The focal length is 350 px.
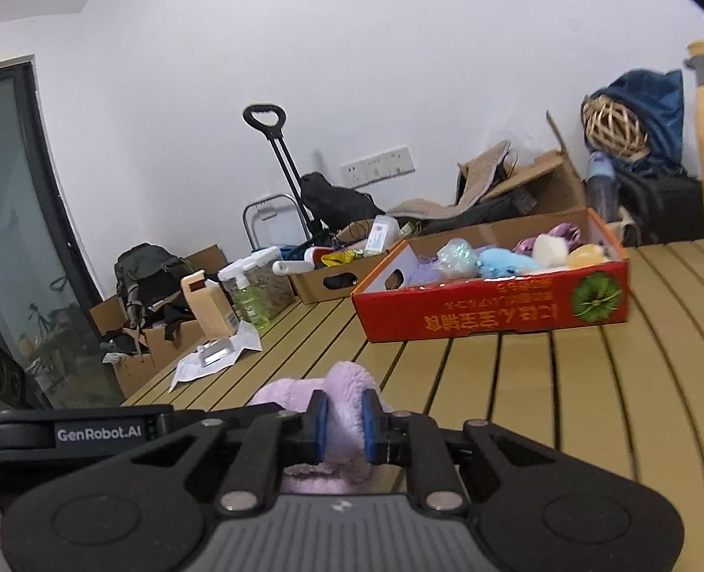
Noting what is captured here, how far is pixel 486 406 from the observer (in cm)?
27.2

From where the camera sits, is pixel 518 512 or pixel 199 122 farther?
pixel 199 122

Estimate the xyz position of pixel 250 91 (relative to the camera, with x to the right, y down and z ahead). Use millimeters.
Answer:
(-388, -774, 1189)

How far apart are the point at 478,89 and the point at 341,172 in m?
0.558

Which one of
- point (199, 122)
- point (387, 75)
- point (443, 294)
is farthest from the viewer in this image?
point (199, 122)

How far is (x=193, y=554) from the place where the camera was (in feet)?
0.119

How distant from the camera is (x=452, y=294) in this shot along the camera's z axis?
0.366 m

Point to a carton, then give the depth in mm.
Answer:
(211, 306), 658 mm

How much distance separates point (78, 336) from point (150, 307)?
2.339 ft

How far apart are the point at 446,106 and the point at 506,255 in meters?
0.766

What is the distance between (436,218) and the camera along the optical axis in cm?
68.3

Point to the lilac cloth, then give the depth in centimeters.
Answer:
[343, 400], 13.3 centimeters

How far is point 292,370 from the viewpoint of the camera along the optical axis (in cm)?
45.9

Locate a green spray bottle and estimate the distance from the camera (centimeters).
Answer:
(249, 297), 64.9 centimeters

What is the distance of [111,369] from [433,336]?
1.948 m

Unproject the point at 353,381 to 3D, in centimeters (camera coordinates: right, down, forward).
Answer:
(0.1, 3.9, 13.9)

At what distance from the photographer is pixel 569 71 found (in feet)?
2.454

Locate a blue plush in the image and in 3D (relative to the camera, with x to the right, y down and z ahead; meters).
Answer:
(502,264), at (0.187, -0.030, 0.406)

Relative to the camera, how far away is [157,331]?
975 mm

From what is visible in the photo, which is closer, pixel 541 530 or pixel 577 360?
pixel 541 530

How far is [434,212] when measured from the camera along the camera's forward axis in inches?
27.58
